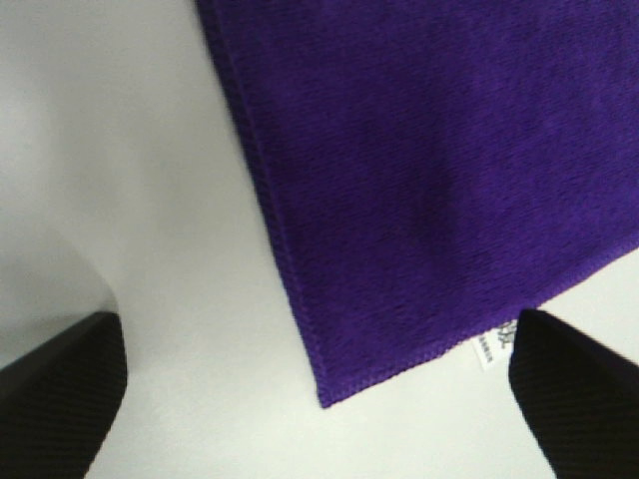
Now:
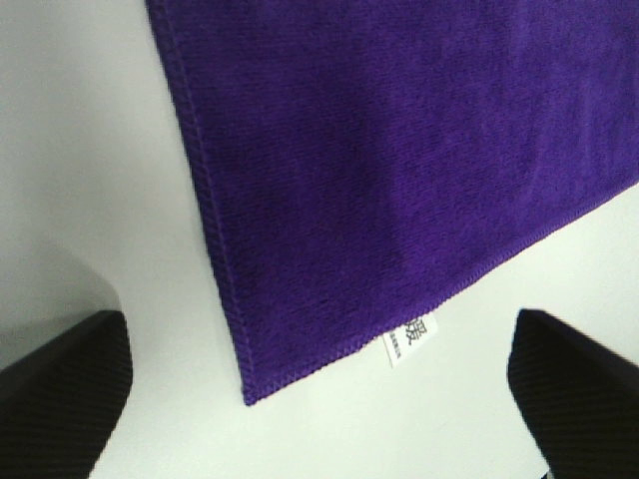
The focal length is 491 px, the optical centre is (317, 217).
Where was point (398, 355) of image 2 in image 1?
[489, 359]
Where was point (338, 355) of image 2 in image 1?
[418, 361]
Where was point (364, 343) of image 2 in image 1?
[448, 349]
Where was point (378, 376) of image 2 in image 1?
[466, 381]
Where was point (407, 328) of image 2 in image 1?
[500, 331]
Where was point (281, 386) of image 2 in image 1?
[356, 391]
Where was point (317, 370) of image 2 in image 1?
[394, 375]
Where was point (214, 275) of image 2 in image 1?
[282, 285]
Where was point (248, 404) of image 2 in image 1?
[323, 407]
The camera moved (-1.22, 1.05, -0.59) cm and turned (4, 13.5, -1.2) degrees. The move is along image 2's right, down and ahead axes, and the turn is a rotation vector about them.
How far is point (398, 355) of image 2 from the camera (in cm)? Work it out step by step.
In image 1: (489, 359)
Lens distortion: small
With the camera's turn undone = (489, 359) rotated by (-4, -13.5, 1.2) degrees = (366, 391)
Parallax in y = 391 − 355 = 36 px
Pixels from centre = 391 − 217 = 174 px
Depth = (focal length × move down − pixels from centre × move ahead) / parallax = (491 × 1.05 − 174 × (-0.59)) / 36 = (515.55 − (-102.66)) / 36 = 618.21 / 36 = 17.2 cm
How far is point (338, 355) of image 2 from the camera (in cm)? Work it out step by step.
In image 1: (418, 361)
Lens distortion: small
With the camera's turn undone = (418, 361) rotated by (-4, -13.5, 1.2) degrees = (298, 397)
Parallax in y = 397 − 355 = 42 px
Pixels from centre = 397 − 217 = 180 px
Depth = (focal length × move down − pixels from centre × move ahead) / parallax = (491 × 1.05 − 180 × (-0.59)) / 42 = (515.55 − (-106.2)) / 42 = 621.75 / 42 = 14.8 cm
